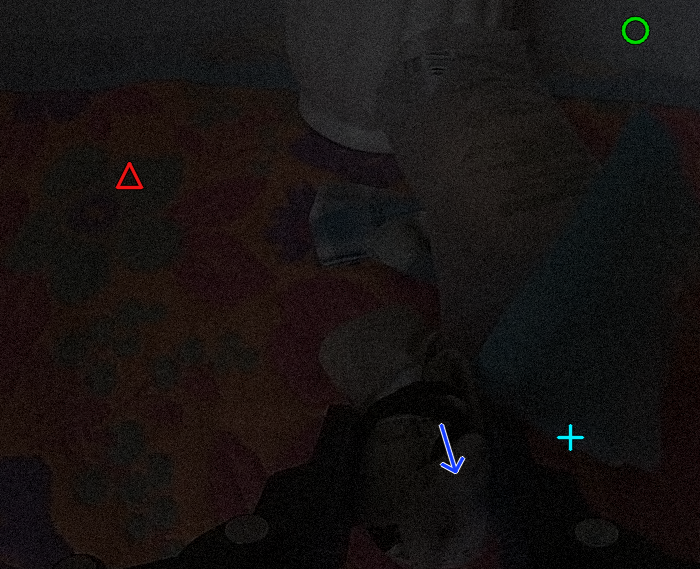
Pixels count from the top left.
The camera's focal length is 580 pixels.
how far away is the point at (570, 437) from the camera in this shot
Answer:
0.135 m.
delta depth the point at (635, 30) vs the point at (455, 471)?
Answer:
0.226 m.
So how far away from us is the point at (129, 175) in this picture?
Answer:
0.206 m.
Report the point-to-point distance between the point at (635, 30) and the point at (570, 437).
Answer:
0.317 m.
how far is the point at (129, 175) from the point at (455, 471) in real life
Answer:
0.166 m.
